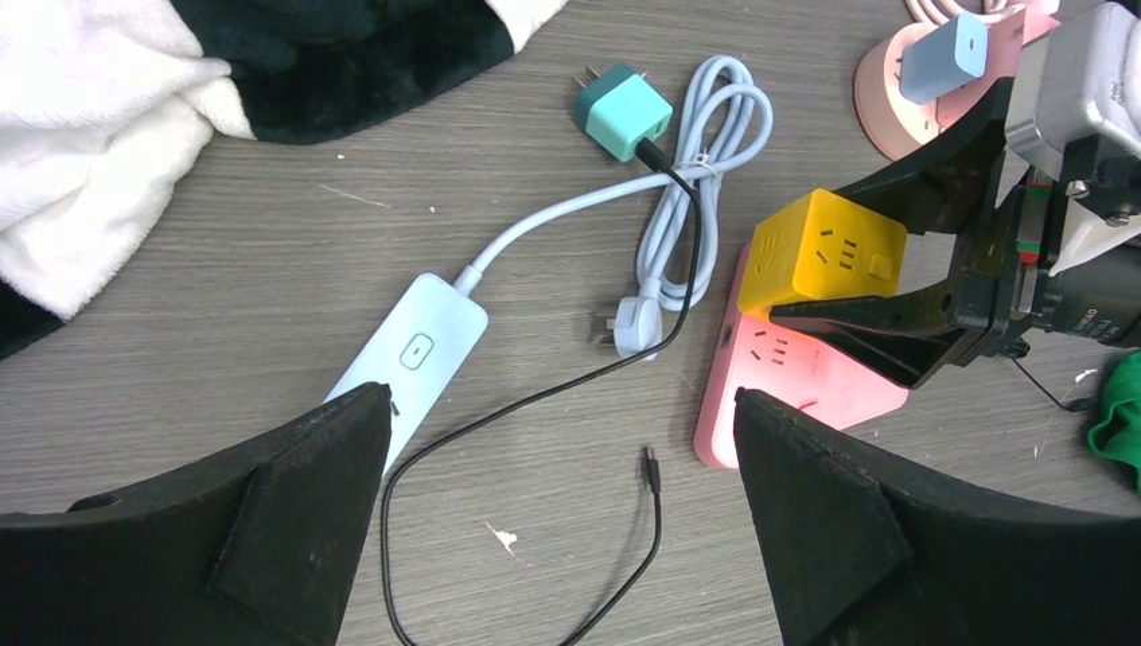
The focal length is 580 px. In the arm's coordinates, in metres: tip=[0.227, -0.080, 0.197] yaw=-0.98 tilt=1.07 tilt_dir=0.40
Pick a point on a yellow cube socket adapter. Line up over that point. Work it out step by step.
Yellow cube socket adapter: at (825, 252)
Spot straight below the gripper: (460, 410)
Gap right in the picture ≈ 0.168 m
Gap up in the picture ≈ 0.078 m
Picture right, in the arm's axes = (cos(yaw), sin(yaw)) = (cos(-0.98), sin(-0.98)) = (0.557, -0.830)
Picture up, in the arm's axes = (-sin(yaw), cos(yaw)) = (0.830, 0.557)
Move = gap right · picture right + gap up · picture up = 0.168 · (0.557, -0.830) + 0.078 · (0.830, 0.557) = (0.158, -0.096) m
Goal = tip + move = (0.227, -0.080) + (0.158, -0.096) = (0.385, -0.176) m
Distance to move = √(0.158² + (-0.096)²) = 0.185 m
Lined up before moving (within 0.02 m)? 0.185 ≥ 0.02, so no
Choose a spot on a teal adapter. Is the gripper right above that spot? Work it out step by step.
Teal adapter: at (623, 113)
Spot straight below the gripper: (460, 410)
Gap right in the picture ≈ 0.083 m
Gap up in the picture ≈ 0.169 m
Picture right, in the arm's axes = (cos(yaw), sin(yaw)) = (cos(-0.98), sin(-0.98)) = (0.557, -0.830)
Picture up, in the arm's axes = (-sin(yaw), cos(yaw)) = (0.830, 0.557)
Move = gap right · picture right + gap up · picture up = 0.083 · (0.557, -0.830) + 0.169 · (0.830, 0.557) = (0.187, 0.025) m
Goal = tip + move = (0.227, -0.080) + (0.187, 0.025) = (0.414, -0.055) m
Distance to move = √(0.187² + 0.025²) = 0.189 m
Lined up (within 0.02 m)? 0.189 ≥ 0.02, so no
